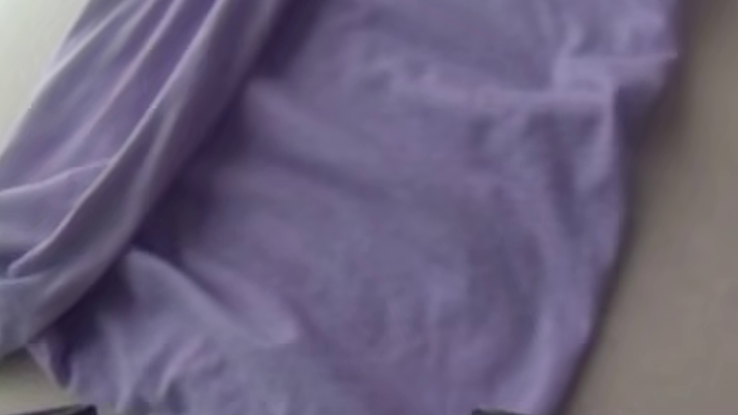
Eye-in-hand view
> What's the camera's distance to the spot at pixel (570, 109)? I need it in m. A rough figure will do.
0.25
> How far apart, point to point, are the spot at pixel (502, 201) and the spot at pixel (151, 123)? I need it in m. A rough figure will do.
0.16
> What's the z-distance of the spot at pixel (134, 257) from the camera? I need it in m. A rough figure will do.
0.28
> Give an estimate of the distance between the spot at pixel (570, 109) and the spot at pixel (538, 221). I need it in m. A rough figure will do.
0.05
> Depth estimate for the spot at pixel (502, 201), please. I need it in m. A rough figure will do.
0.24
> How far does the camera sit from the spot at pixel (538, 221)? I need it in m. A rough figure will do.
0.24
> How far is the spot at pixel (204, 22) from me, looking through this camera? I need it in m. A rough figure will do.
0.29
